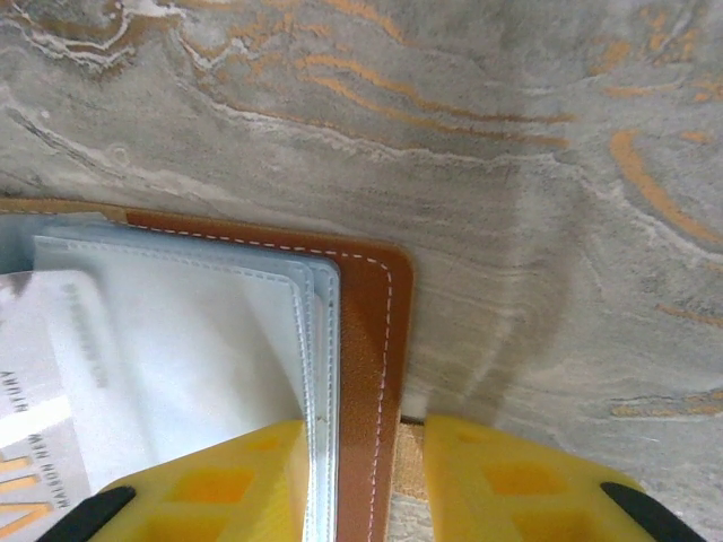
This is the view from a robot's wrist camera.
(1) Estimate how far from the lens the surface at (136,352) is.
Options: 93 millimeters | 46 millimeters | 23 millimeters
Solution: 93 millimeters
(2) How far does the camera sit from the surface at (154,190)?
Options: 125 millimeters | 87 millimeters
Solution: 87 millimeters
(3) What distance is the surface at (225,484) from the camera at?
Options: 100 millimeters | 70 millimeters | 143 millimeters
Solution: 70 millimeters
